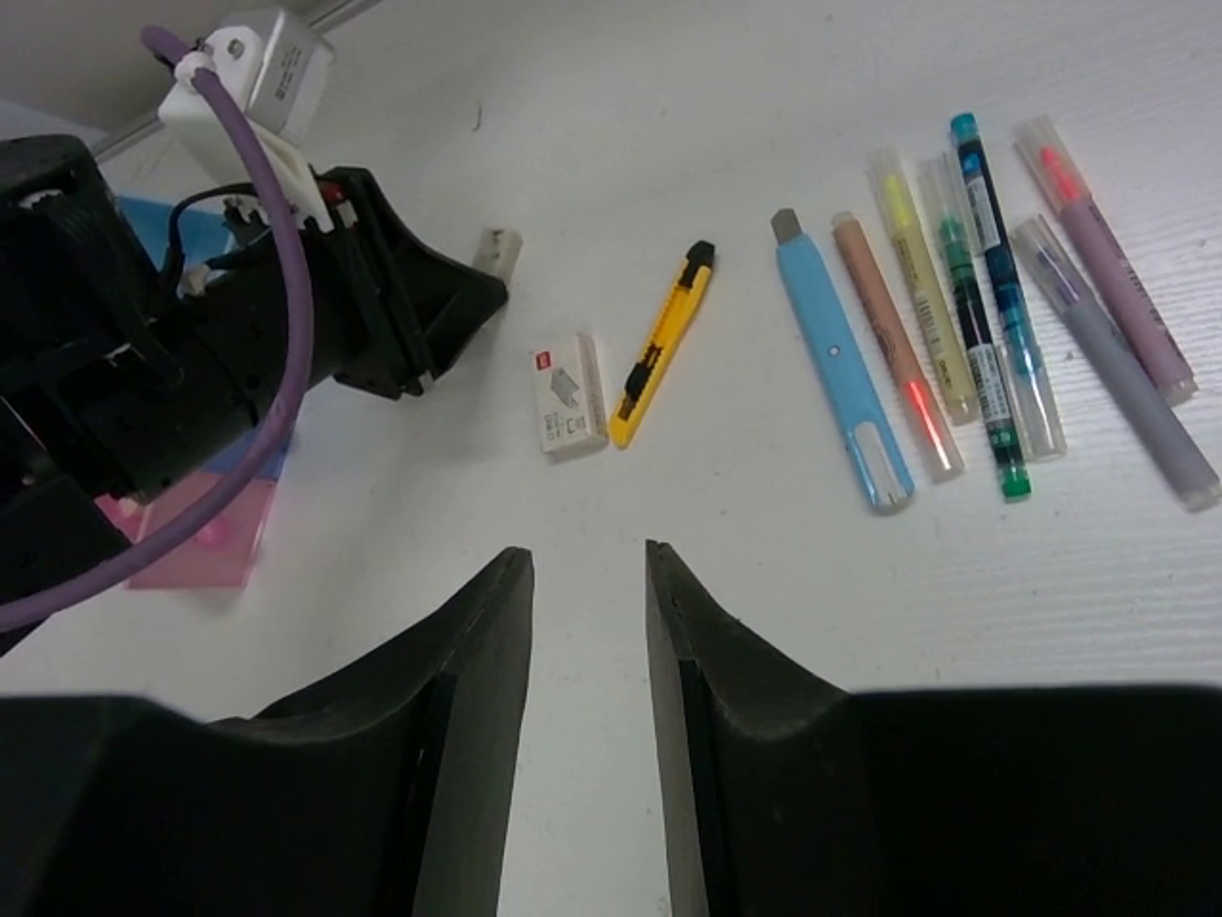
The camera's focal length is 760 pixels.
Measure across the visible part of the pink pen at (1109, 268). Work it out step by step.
Actual size ≈ 12.1 cm
Opposite edges: (1028, 124), (1184, 400)
Size in the image = √((1184 − 1028)² + (400 − 124)²) = 317 px
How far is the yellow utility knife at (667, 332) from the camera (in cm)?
35.4
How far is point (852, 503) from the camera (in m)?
0.308
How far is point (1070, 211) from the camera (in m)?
0.276
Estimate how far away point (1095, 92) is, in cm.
28.5
